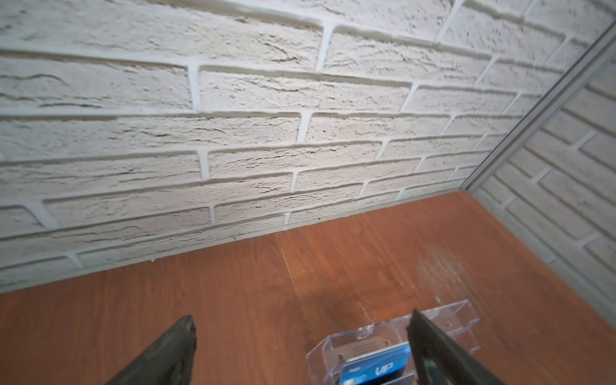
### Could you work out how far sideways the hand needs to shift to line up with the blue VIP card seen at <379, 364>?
Right 8.0 centimeters

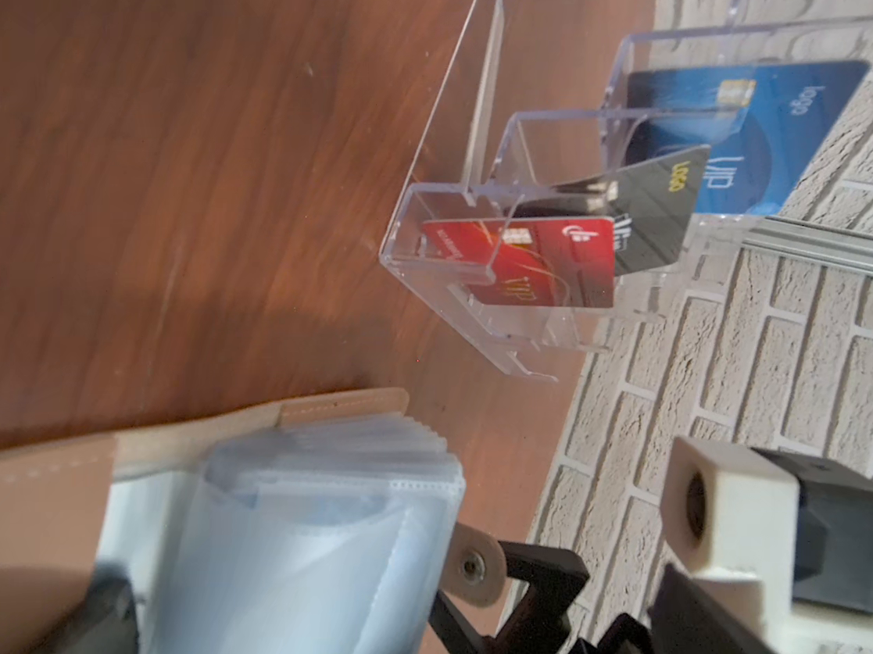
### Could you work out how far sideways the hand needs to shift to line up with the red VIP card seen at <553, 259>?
Right 4.9 centimeters

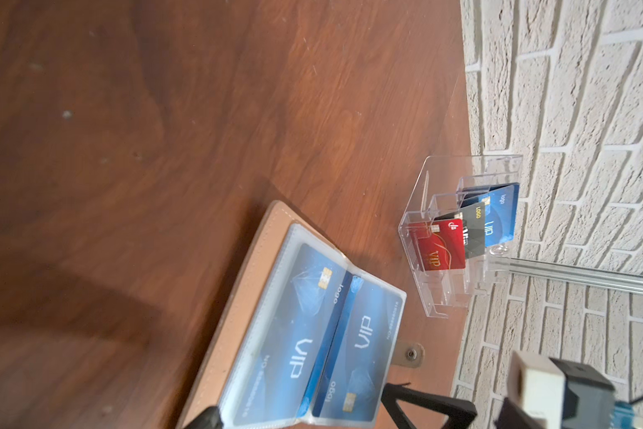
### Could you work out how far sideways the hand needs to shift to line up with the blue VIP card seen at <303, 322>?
Left 3.2 centimeters

